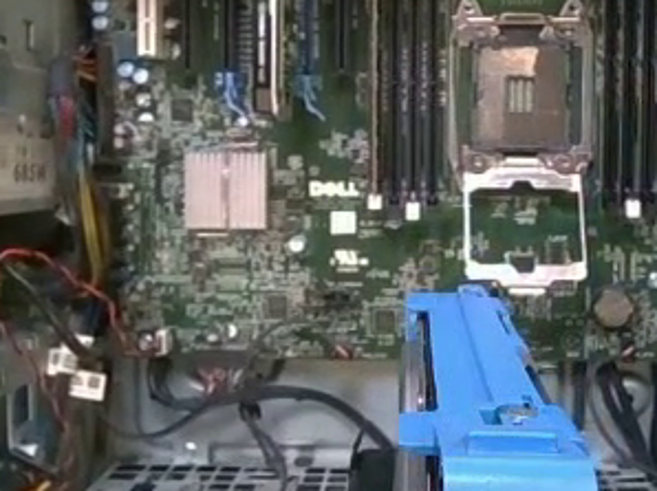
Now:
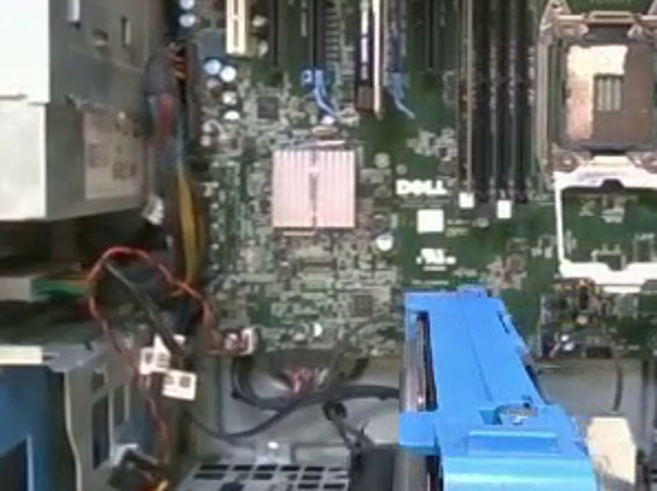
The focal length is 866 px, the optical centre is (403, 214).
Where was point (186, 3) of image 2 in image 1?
[99, 5]
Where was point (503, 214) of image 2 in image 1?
[412, 216]
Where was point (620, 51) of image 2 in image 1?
[531, 53]
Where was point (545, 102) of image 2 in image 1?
[457, 104]
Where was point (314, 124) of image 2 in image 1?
[228, 126]
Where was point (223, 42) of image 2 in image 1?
[135, 45]
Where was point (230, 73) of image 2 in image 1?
[143, 75]
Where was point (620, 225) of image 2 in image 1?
[532, 227]
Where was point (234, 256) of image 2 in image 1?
[150, 257]
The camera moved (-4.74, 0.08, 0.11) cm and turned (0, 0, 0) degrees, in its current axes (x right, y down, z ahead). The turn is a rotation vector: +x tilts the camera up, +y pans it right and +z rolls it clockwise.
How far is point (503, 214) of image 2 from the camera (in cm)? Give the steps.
Same point in image 1: (412, 216)
Lens distortion: small
Without the rotation = (412, 216) rotated by (0, 0, 0) degrees = (412, 216)
Disparity in x = 412 - 503 = -91 px
Pixels from centre = 412 - 403 = 9 px
Depth = (focal length * move right - pixels from centre * move ahead) / disparity = (866 * (-4.74) - 9 * 0.11) / (-91) = (-4104.84 - 0.99) / (-91) = -4105.83 / (-91) = 45.1 cm
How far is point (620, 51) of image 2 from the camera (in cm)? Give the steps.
Same point in image 1: (531, 53)
Lens distortion: small
Without the rotation = (531, 53) rotated by (0, 0, 0) degrees = (531, 53)
Disparity in x = 531 - 620 = -89 px
Pixels from centre = 531 - 403 = 128 px
Depth = (focal length * move right - pixels from centre * move ahead) / disparity = (866 * (-4.74) - 128 * 0.11) / (-89) = (-4104.84 - 14.08) / (-89) = -4118.92 / (-89) = 46.3 cm
